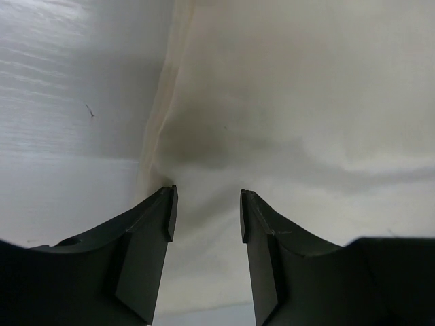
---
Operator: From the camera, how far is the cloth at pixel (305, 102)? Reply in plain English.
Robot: That's 16.0 cm.
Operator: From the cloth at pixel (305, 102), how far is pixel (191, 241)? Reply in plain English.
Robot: About 12.4 cm, straight-line.
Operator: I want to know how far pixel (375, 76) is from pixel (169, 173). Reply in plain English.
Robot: About 14.1 cm apart.
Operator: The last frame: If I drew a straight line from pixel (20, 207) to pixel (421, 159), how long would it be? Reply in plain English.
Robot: approx 29.6 cm
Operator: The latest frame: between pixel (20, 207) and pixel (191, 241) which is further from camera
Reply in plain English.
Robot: The farther one is pixel (191, 241).
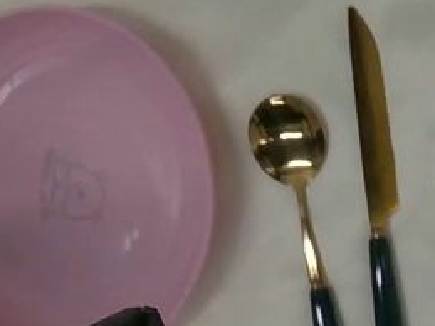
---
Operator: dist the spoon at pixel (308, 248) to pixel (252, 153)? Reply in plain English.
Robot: Close to 5.7 cm.
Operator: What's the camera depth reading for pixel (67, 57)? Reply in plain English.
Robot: Approximately 40.6 cm.
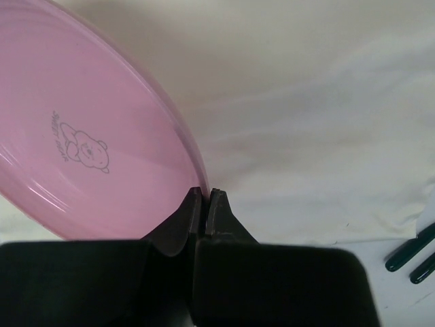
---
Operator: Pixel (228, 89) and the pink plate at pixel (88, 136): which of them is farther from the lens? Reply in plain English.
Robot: Pixel (228, 89) is deeper.
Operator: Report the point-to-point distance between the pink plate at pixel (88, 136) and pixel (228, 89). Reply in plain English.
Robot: roughly 12.9 cm
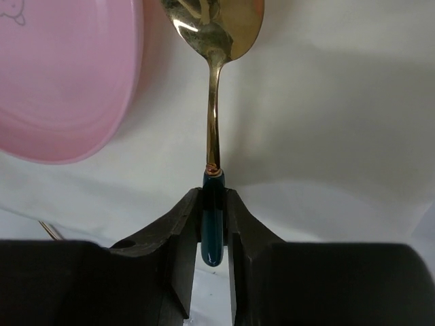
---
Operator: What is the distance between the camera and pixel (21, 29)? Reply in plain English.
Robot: Pixel (21, 29) sits about 14.8 cm away.
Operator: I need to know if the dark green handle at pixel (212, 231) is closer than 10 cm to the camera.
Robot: No
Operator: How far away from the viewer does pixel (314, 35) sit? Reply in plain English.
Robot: Estimated at 10.8 cm.
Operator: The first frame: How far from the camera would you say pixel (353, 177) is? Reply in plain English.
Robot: Roughly 21.2 cm.
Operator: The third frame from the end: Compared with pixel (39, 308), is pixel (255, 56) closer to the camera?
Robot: Yes
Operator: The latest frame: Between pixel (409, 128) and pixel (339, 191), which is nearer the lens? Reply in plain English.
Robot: Pixel (409, 128) is closest.
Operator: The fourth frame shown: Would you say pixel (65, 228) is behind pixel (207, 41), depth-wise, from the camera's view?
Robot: Yes
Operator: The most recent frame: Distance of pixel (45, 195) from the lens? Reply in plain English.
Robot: About 23.7 cm.
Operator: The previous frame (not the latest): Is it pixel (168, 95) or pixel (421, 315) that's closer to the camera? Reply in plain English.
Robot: Pixel (168, 95) is nearer the lens.
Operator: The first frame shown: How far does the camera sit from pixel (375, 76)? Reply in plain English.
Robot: 16.4 cm from the camera.
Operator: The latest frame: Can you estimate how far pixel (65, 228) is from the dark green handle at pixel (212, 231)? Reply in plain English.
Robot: I'd say 18.5 cm.
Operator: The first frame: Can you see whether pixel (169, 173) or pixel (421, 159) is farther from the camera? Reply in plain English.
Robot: My answer is pixel (421, 159).
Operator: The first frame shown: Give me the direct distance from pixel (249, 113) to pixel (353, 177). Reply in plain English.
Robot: Around 11.5 cm.
